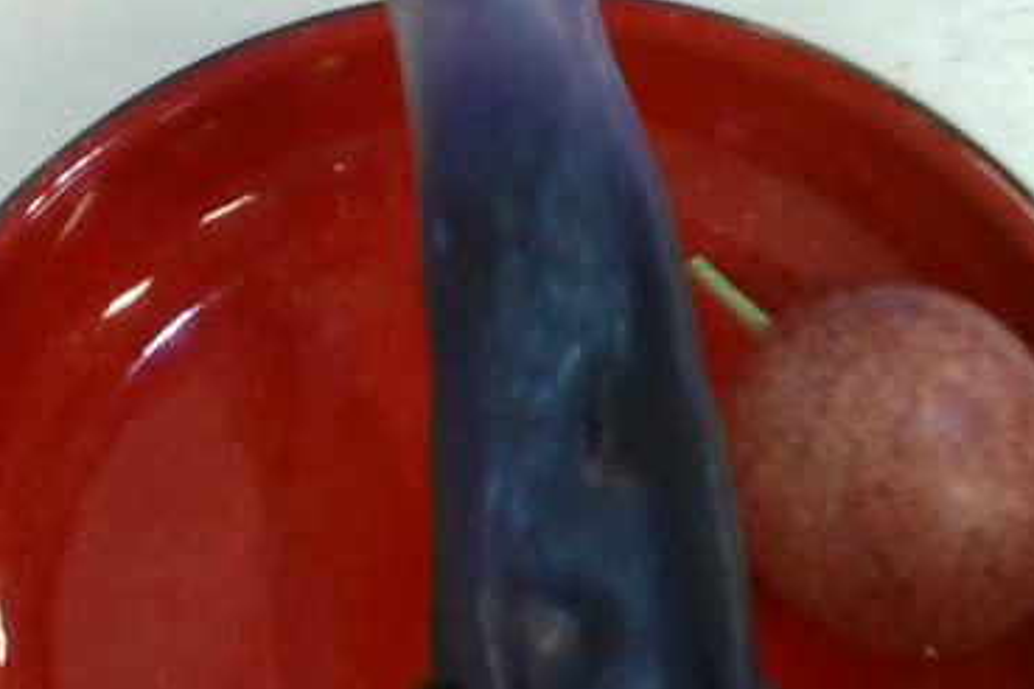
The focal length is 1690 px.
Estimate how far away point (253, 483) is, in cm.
35.0
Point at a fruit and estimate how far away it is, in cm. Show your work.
Position in the image: (906, 469)
Endpoints: (884, 286), (945, 653)
Span in the image = sqrt((945 - 884)^2 + (653 - 286)^2) = 372 px
Physical span: about 6.3 cm
Depth = focal length * physical span / span in the image = 1690 * 6.3 / 372 = 28.6 cm
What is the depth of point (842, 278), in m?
0.345
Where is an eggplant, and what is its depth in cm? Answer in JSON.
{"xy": [570, 519], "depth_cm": 16.6}
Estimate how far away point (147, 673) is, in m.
0.338
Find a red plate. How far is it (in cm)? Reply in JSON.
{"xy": [124, 603], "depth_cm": 34.4}
